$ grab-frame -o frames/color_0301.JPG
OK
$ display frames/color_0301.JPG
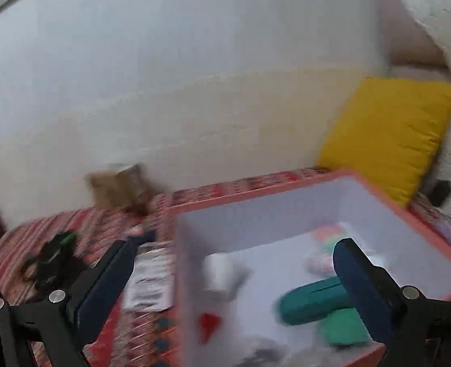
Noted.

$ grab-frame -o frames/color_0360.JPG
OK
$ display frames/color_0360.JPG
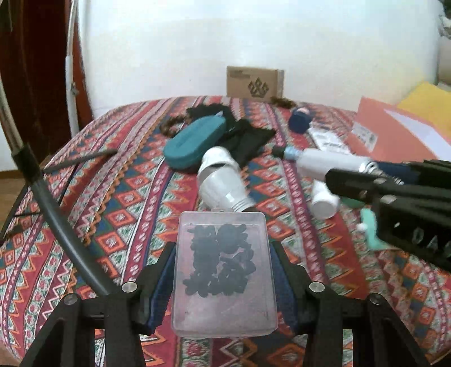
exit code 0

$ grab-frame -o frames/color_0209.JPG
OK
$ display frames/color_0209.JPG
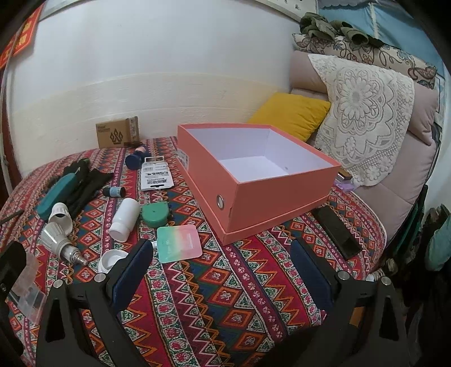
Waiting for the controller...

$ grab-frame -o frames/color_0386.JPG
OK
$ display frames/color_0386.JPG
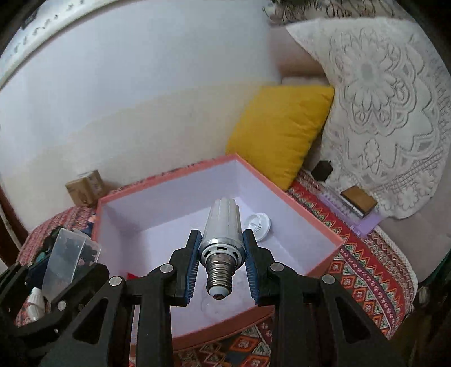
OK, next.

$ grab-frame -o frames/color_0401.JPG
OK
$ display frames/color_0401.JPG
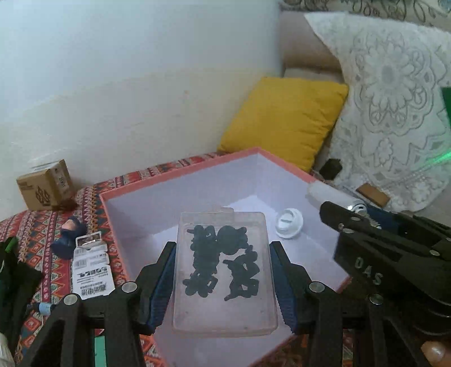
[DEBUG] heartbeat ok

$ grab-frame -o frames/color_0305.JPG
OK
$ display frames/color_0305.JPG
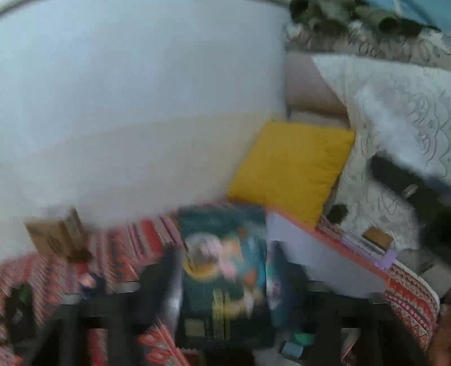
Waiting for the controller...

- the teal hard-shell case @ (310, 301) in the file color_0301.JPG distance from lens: 10.9 in
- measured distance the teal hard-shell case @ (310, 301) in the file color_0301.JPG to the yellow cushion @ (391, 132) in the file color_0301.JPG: 18.6 in
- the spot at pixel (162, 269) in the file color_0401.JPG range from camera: 3.2 in
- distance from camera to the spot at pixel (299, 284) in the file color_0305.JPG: 2.7 in
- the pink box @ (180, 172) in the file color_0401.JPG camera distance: 12.9 in
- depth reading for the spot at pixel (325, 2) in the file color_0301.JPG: 23.0 in
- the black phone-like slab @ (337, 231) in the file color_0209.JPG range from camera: 13.8 in
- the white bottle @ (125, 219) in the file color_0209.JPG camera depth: 11.1 in
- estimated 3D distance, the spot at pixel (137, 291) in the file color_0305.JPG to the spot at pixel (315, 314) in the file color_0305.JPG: 3.0 in
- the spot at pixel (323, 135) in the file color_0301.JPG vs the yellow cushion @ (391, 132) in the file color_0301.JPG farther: the spot at pixel (323, 135) in the file color_0301.JPG
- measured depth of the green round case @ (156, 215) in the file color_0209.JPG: 12.6 in
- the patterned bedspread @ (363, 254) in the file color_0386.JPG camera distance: 10.3 in
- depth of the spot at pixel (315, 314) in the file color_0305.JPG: 2.0 in
